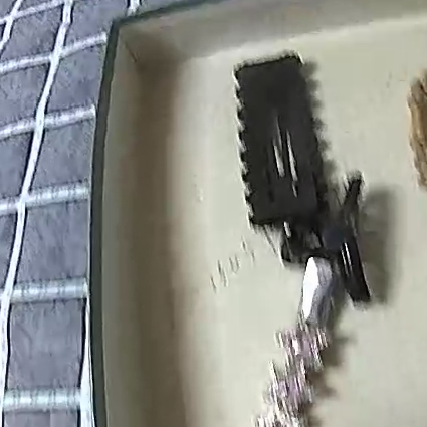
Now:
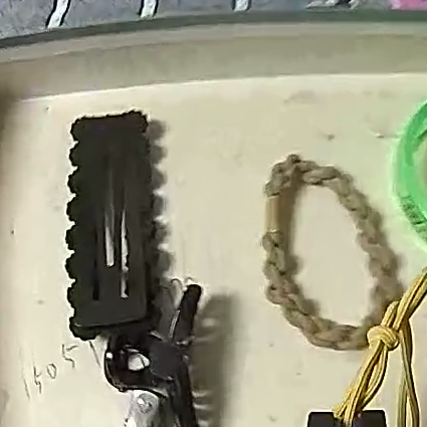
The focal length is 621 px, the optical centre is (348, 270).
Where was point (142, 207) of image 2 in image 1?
[304, 127]
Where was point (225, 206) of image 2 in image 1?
[375, 120]
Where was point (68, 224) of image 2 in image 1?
[241, 147]
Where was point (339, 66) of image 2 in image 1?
out of view
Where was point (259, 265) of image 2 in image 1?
[410, 162]
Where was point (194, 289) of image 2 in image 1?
[356, 183]
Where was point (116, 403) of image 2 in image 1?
[293, 281]
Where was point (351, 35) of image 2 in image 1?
out of view
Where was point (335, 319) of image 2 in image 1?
out of view
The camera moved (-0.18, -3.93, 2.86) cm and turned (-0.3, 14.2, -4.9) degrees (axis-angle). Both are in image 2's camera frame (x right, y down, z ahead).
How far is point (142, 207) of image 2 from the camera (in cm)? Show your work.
Match in image 1: (304, 127)
Lens distortion: too large to triangulate
Estimated depth ~ 18.9 cm
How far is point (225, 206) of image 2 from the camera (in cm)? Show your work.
Match in image 1: (375, 120)
Lens distortion: small
Corrected for the turn = (375, 120) rotated by (0.3, -14.2, 4.9) degrees = (233, 110)
Parallax in y = 110 - 206 = -96 px
Pixels from centre = 110 - 270 = -160 px
Depth = (focal length * move down - pixels from centre * move ahead) / parallax = (621 * (-3.93) - (-160) * 2.86) / (-96) = (-2440.53 - (-457.6)) / (-96) = -1982.93 / (-96) = 20.7 cm
